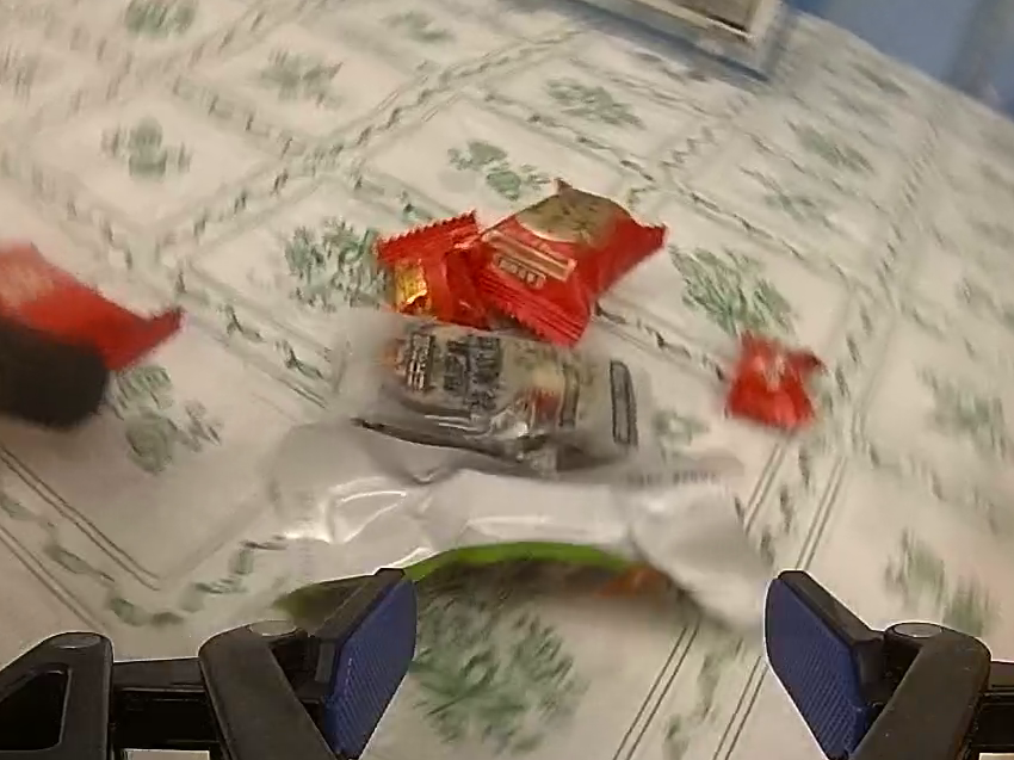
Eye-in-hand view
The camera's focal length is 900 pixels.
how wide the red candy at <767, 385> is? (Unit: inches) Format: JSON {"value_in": 0.9}
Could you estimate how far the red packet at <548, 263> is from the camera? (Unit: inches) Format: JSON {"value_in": 10.1}
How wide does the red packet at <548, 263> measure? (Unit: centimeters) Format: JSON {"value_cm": 3.5}
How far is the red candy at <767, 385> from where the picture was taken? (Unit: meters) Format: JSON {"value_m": 0.260}
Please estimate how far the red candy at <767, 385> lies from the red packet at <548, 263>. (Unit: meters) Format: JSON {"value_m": 0.073}
